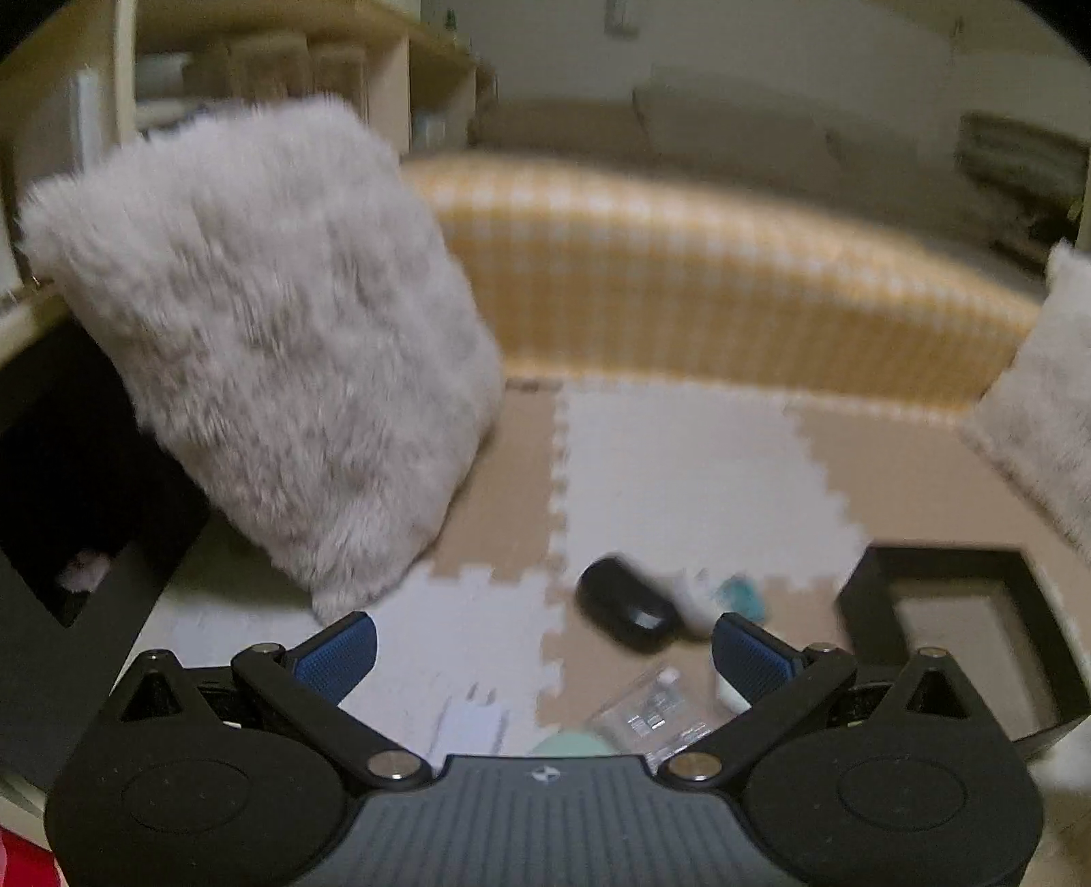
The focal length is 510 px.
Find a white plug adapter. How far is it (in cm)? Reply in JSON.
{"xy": [471, 724], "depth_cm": 27.2}
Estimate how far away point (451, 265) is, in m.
0.438
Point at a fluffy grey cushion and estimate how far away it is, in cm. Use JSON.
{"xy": [273, 342], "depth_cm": 25.7}
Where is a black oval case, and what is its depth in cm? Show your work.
Position in the image: (624, 611)
Edge pixels: (584, 572), (668, 641)
Span in pixels = √((668 − 584)² + (641 − 572)²) = 109 px
Actual span ≈ 7.7 cm
Distance = focal length × actual span ÷ span in pixels = 510 × 7.7 ÷ 109 = 36.0 cm
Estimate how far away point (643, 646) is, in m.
0.328
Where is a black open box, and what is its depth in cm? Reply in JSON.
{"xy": [955, 635], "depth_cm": 31.9}
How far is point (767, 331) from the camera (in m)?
0.527
